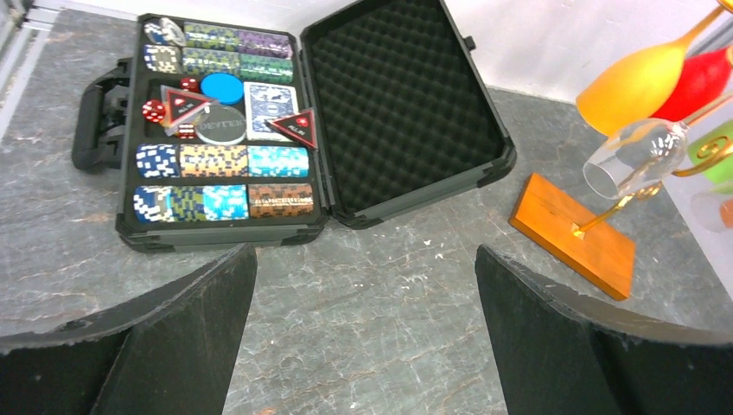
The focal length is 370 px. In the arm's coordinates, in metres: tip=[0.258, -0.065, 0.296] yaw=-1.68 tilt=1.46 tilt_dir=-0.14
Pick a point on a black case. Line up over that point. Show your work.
Black case: pixel (416, 146)
Where the gripper would land: (285, 371)
Error right in the image ~ 0.111 m
Error up in the image ~ 0.235 m
Image right, in the arm's axes = (cos(yaw), sin(yaw)) = (cos(-1.68), sin(-1.68)) = (-0.109, -0.994)
Image up, in the arm's axes = (-sin(yaw), cos(yaw)) = (0.994, -0.109)
Move = error right * image right + error up * image up = 0.111 * (-0.109, -0.994) + 0.235 * (0.994, -0.109) = (0.221, -0.136) m
Goal = tip + move = (0.258, -0.065) + (0.221, -0.136) = (0.479, -0.201) m
Distance to move = sqrt(0.221**2 + (-0.136)**2) = 0.259 m
Lined up already (within 0.02 m)? 0.259 >= 0.02, so no
